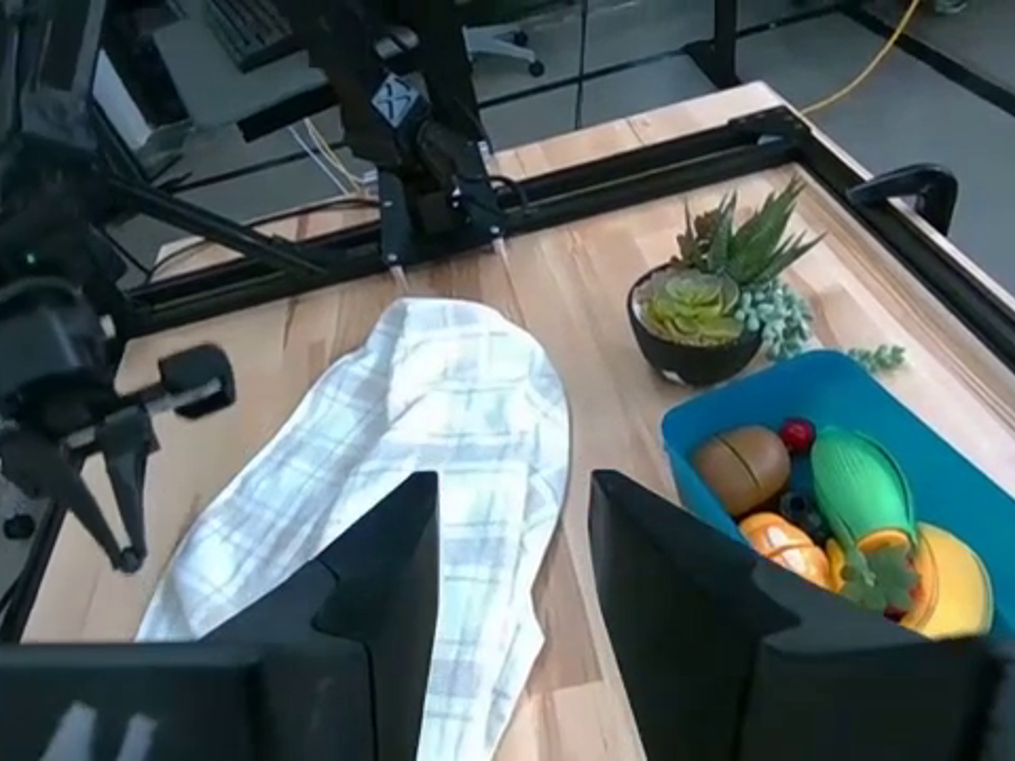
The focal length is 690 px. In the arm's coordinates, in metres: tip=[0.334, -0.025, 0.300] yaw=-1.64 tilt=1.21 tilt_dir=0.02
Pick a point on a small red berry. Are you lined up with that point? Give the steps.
Small red berry: at (798, 430)
Spot straight below the gripper: below the picture
Gap right in the picture ≈ 0.151 m
Gap up in the picture ≈ 0.243 m
Picture right, in the arm's axes = (cos(yaw), sin(yaw)) = (cos(-1.64), sin(-1.64)) = (-0.069, -0.998)
Picture up, in the arm's axes = (-sin(yaw), cos(yaw)) = (0.998, -0.069)
Move = gap right × picture right + gap up × picture up = 0.151 × (-0.069, -0.998) + 0.243 × (0.998, -0.069) = (0.232, -0.167) m
New position = tip + move = (0.334, -0.025) + (0.232, -0.167) = (0.566, -0.192) m
Distance to move = √(0.232² + (-0.167)²) = 0.286 m
Lined up (within 0.02 m)? 0.286 ≥ 0.02, so no
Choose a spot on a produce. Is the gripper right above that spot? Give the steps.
Produce: at (743, 463)
Spot straight below the gripper: below the picture
Gap right in the picture ≈ 0.104 m
Gap up in the picture ≈ 0.205 m
Picture right, in the arm's axes = (cos(yaw), sin(yaw)) = (cos(-1.64), sin(-1.64)) = (-0.069, -0.998)
Picture up, in the arm's axes = (-sin(yaw), cos(yaw)) = (0.998, -0.069)
Move = gap right × picture right + gap up × picture up = 0.104 × (-0.069, -0.998) + 0.205 × (0.998, -0.069) = (0.197, -0.118) m
New position = tip + move = (0.334, -0.025) + (0.197, -0.118) = (0.531, -0.143) m
Distance to move = √(0.197² + (-0.118)²) = 0.230 m
Lined up (within 0.02 m)? 0.230 ≥ 0.02, so no
